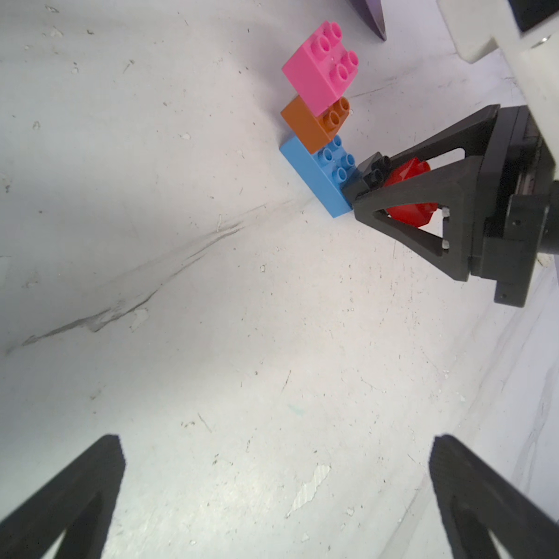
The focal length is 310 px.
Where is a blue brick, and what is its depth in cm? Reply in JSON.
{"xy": [327, 169], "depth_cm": 21.7}
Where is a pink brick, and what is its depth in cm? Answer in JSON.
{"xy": [321, 66], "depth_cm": 17.0}
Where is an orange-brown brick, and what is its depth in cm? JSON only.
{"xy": [314, 131], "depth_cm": 19.7}
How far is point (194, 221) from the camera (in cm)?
17.5
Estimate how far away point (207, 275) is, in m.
0.175
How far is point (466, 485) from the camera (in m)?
0.081
